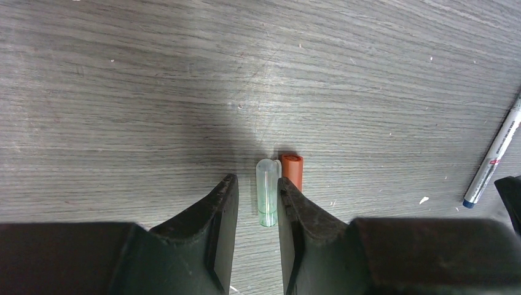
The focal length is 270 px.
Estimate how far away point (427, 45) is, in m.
0.161
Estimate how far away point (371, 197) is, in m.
0.206
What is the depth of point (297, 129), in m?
0.152
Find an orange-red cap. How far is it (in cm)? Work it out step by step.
Position in the image: (292, 171)
Opposite edges: (281, 172), (302, 172)
Size in the image = 302 - 281 = 21 px
Physical size: about 1.2 cm
Distance = focal length * physical size / size in the image = 270 * 1.2 / 21 = 15.4 cm
